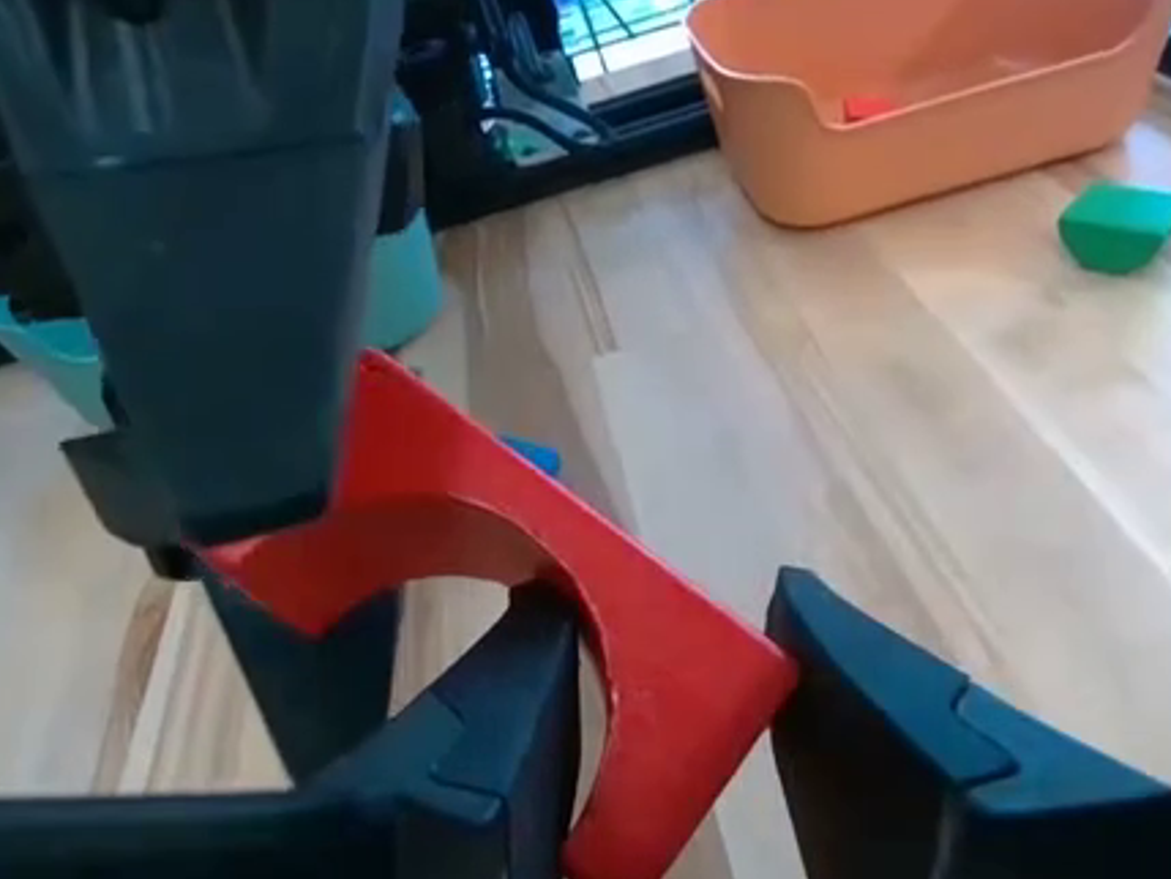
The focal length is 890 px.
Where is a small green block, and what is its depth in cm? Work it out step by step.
Location: (1120, 222)
Edges: (1116, 275), (1131, 186)
Span in the image = sqrt((1131 - 1116)**2 + (275 - 186)**2) = 90 px
Real span ~ 3.5 cm
Distance from the camera = focal length * real span / span in the image = 890 * 3.5 / 90 = 34.6 cm
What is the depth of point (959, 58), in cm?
48.1
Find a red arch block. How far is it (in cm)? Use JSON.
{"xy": [449, 509], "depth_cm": 9.7}
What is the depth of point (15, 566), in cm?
37.0
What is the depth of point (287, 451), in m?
0.07
